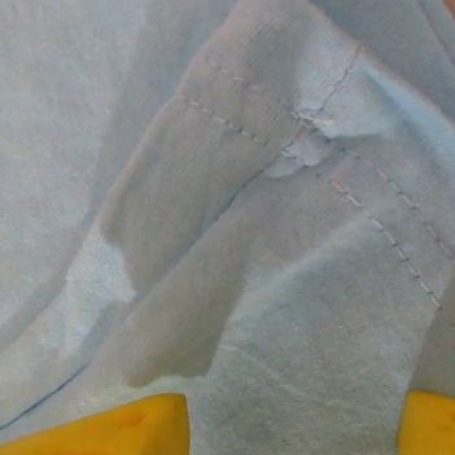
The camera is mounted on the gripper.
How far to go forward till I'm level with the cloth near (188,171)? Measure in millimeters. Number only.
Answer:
21
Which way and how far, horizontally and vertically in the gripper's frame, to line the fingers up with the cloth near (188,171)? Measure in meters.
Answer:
0.020 to the left, 0.040 up
